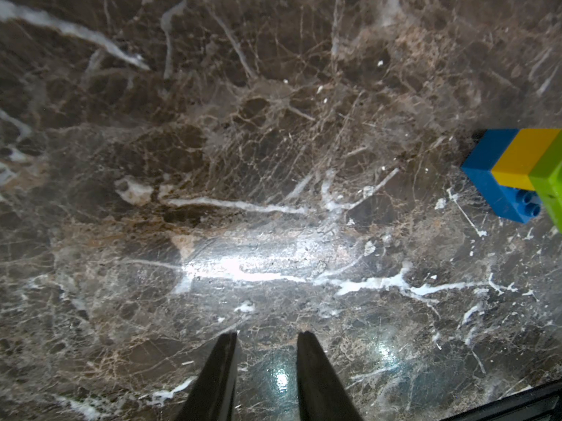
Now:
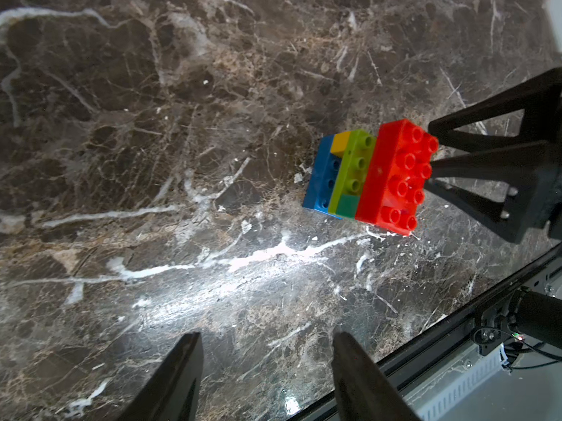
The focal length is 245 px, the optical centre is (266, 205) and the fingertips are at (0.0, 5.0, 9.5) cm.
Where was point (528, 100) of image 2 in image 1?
out of view
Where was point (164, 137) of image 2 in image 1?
[316, 125]
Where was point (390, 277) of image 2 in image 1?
[492, 335]
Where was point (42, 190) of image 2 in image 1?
[176, 161]
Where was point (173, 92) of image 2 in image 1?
[342, 69]
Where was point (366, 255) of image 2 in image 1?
[477, 306]
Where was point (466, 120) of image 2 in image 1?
out of view
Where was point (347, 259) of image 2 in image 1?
[457, 306]
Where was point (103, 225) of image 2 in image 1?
[228, 216]
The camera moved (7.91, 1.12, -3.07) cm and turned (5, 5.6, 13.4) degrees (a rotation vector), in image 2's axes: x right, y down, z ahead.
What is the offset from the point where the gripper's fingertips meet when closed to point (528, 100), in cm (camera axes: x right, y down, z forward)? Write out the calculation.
Same point in image 1: out of view, so can't triangulate
Depth by eye: about 16.6 cm
Right of the camera: about 17.9 cm
Down from the camera: about -6.7 cm
From the fingertips = (right, down, depth) - fingertips = (17.9, -6.7, 16.6) - (0.0, 5.0, 9.5) = (17.9, -11.7, 7.1) cm
Is that point where the fingertips would close? no
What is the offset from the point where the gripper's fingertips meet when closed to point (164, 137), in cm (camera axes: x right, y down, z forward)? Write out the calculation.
Same point in image 1: (316, 125)
Lens distortion: small
With the camera's turn undone = (316, 125) rotated by (-5, -5.6, -13.4) degrees = (274, 142)
Parallax in x = 274 - 164 = 110 px
Pixels from centre = 274 - 266 = 8 px
Depth = (focal length * move right - pixels from centre * move ahead) / parallax = (245 * 7.91 - 8 * (-3.07)) / 110 = (1937.95 - (-24.56)) / 110 = 1962.51 / 110 = 17.8 cm
Right of the camera: about -7.4 cm
Down from the camera: about -4.6 cm
From the fingertips = (right, down, depth) - fingertips = (-7.4, -4.6, 17.8) - (0.0, 5.0, 9.5) = (-7.4, -9.6, 8.3) cm
Is that point where the fingertips would close? no
